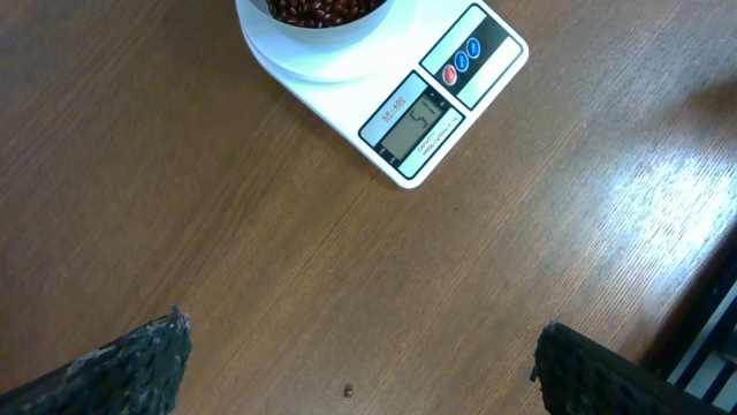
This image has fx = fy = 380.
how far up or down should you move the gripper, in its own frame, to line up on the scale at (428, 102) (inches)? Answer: Up by 0.7 inches.
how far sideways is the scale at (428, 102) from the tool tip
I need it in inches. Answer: Right by 1.8 inches.
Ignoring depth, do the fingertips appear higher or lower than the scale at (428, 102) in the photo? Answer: Lower.
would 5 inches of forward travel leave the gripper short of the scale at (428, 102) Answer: Yes.
